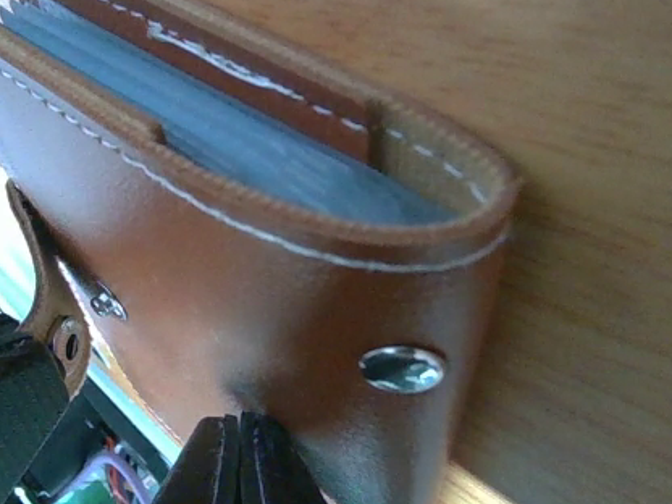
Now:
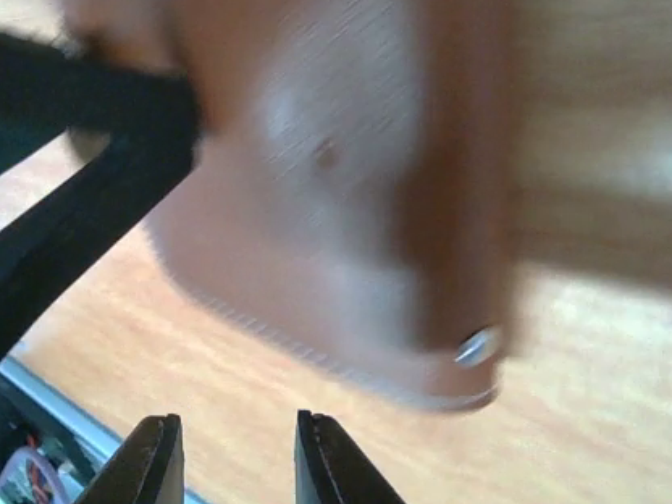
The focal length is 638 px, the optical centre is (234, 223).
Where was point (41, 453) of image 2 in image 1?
[118, 452]
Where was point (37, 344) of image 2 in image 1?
[113, 372]
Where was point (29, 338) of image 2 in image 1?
[103, 361]
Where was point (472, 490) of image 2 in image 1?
out of view
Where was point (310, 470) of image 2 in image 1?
on the gripper
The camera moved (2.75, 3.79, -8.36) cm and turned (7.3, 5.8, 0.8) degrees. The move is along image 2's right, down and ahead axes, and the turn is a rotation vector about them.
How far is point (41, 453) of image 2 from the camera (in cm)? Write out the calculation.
Match in image 1: (118, 452)
Lens distortion: small
Without the rotation = (118, 452) rotated by (-7.3, -5.8, -0.8) degrees = (45, 558)
Parallax in y = 558 - 453 = 105 px
Pixels from centre = 558 - 223 = 335 px
Depth = (focal length * move down - pixels from centre * move ahead) / parallax = (638 * 3.79 - 335 * (-8.36)) / 105 = (2418.02 - (-2800.6)) / 105 = 5218.62 / 105 = 49.7 cm
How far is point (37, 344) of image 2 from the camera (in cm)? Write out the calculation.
Match in image 1: (113, 372)
Lens distortion: small
Without the rotation = (113, 372) rotated by (-7.3, -5.8, -0.8) degrees = (41, 468)
Parallax in y = 468 - 344 = 124 px
Pixels from centre = 468 - 223 = 245 px
Depth = (focal length * move down - pixels from centre * move ahead) / parallax = (638 * 3.79 - 245 * (-8.36)) / 124 = (2418.02 - (-2048.2)) / 124 = 4466.22 / 124 = 36.0 cm
